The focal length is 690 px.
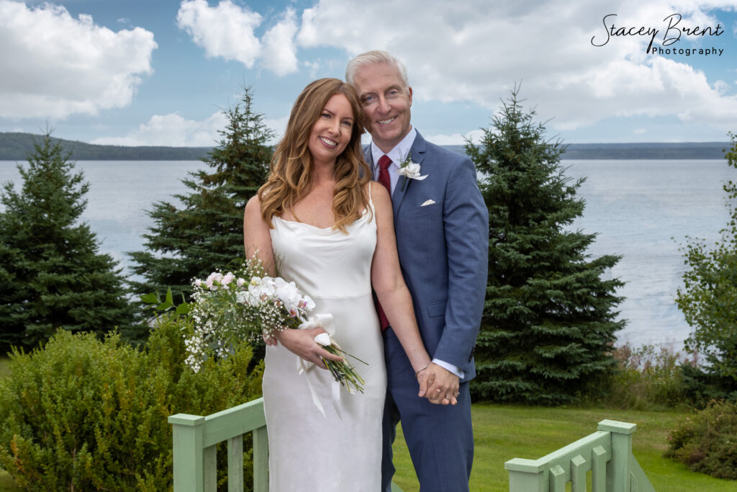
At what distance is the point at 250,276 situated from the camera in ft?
8.39

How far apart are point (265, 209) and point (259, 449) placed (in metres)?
1.29

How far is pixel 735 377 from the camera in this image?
8.23 metres

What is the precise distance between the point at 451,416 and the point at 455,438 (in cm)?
9

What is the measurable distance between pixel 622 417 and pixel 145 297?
910 cm

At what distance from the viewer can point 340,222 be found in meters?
2.63

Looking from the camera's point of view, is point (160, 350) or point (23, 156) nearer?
point (160, 350)

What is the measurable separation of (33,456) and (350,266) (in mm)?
3417

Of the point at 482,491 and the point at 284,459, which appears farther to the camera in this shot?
the point at 482,491

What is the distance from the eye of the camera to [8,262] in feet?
46.1

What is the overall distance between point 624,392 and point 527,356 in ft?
5.86

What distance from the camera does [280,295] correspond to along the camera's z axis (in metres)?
2.49

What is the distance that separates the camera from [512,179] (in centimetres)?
1126

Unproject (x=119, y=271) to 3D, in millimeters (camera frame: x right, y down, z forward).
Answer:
(-5021, 523, 14031)

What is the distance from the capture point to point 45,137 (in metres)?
14.5

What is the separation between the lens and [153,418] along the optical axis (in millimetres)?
4613

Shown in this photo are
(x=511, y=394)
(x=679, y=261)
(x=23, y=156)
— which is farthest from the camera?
(x=679, y=261)

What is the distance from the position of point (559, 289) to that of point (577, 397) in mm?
1808

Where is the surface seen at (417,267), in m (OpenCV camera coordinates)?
(0.19, 0.09, 2.75)

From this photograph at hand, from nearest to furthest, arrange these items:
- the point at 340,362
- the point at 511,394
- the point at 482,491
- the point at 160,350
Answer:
1. the point at 340,362
2. the point at 160,350
3. the point at 482,491
4. the point at 511,394

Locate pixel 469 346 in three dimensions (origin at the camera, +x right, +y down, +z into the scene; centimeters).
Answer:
(39, 38, 267)

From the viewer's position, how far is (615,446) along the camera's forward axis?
9.95 ft

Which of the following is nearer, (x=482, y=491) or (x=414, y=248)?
(x=414, y=248)
